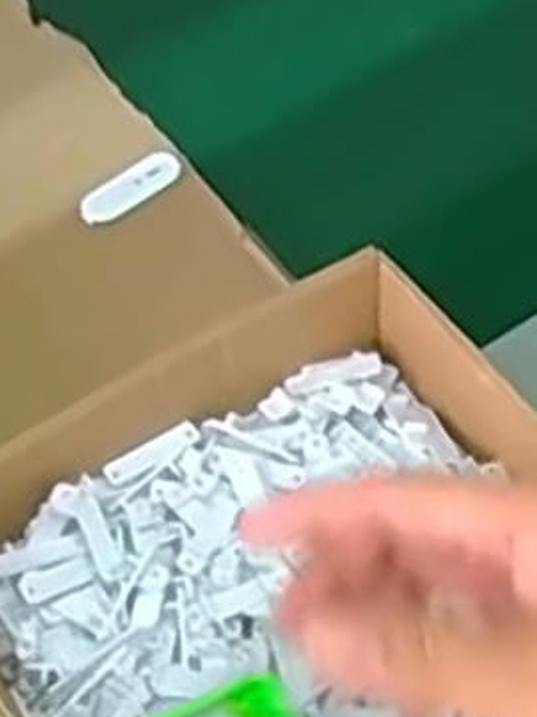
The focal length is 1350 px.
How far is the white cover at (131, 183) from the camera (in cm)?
60.8
